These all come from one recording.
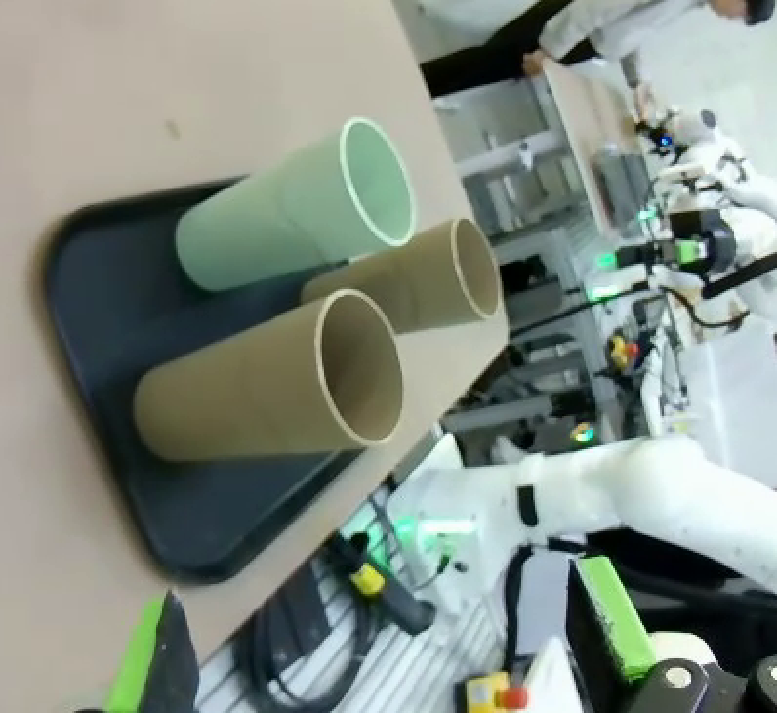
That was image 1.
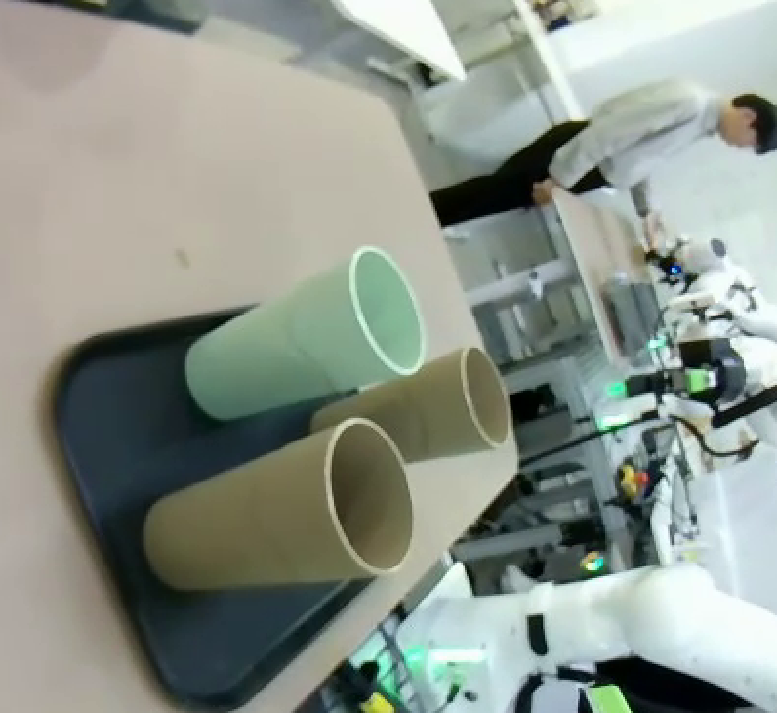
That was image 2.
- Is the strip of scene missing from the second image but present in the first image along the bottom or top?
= bottom
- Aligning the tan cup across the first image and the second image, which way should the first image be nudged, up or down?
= down
